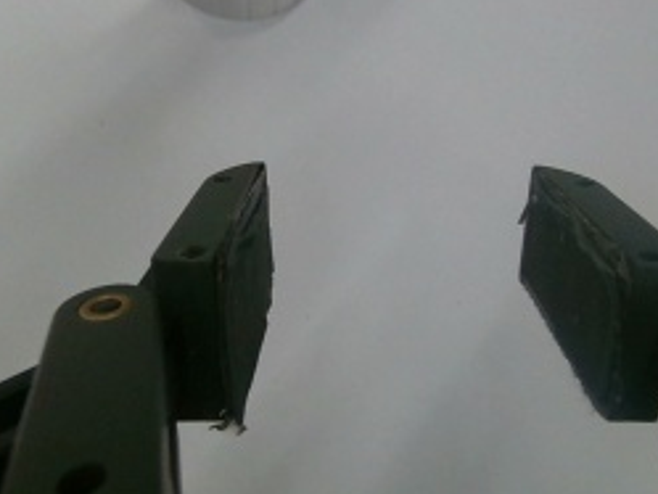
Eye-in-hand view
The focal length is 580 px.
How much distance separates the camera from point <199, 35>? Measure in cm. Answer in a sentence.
Relative to the camera, point <199, 35> sits at a depth of 20.9 cm.
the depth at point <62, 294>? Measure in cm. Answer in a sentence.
The camera sees point <62, 294> at a depth of 18.1 cm.
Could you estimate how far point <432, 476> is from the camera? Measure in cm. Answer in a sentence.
Measured from the camera, point <432, 476> is 17.5 cm away.
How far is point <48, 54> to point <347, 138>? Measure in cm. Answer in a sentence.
The distance from point <48, 54> to point <347, 138> is 10.8 cm.
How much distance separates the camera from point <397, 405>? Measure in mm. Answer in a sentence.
From the viewpoint of this photo, point <397, 405> is 180 mm away.
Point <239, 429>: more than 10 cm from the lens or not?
yes
